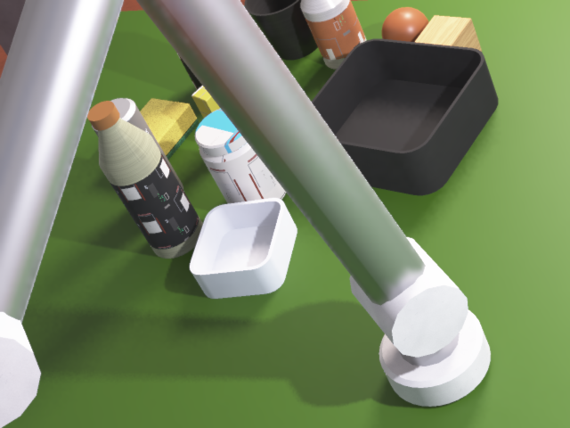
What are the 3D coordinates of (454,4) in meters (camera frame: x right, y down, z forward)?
(0.204, -0.252, 1.458)

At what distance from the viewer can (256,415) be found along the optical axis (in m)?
1.12

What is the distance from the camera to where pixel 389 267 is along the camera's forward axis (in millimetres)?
954

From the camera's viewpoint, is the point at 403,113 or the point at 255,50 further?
the point at 403,113

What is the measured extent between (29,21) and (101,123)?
50.7 cm

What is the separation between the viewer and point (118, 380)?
3.991 ft

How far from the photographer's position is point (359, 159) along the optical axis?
1.25 meters

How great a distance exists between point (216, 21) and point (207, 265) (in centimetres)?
52.0

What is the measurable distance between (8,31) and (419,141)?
2.16m

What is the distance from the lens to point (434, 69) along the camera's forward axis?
1338 mm

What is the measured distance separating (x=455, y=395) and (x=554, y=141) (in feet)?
1.06

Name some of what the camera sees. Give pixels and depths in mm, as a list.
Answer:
- jar (234, 161): 1258 mm
- bottle (145, 184): 1249 mm

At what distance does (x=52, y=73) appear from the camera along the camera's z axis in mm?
699

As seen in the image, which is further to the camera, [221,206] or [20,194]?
[221,206]

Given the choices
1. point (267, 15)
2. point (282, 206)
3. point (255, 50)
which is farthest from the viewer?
point (267, 15)

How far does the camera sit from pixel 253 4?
149.3 cm

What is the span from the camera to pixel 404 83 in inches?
54.32

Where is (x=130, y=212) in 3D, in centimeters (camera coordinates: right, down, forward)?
(-16.4, -0.1, 128.5)
